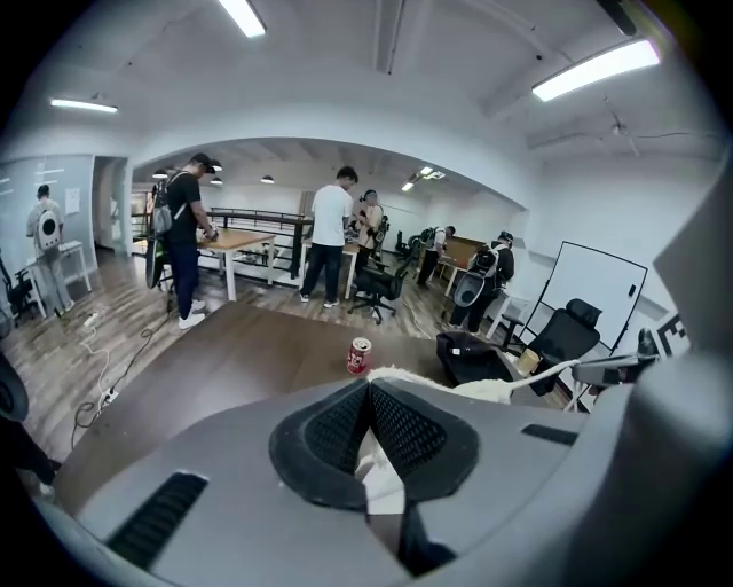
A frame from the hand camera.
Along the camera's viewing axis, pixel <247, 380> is 325 millimetres out.
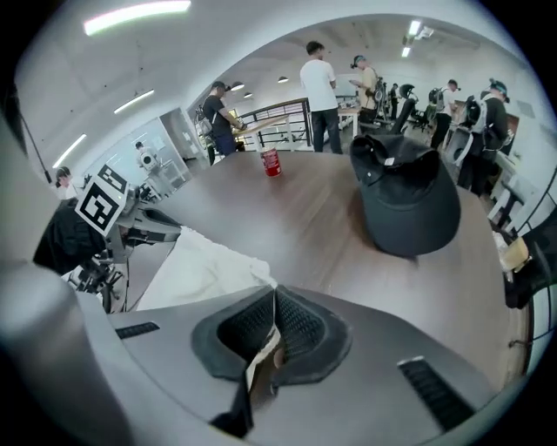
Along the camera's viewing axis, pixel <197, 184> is 556 millimetres out.
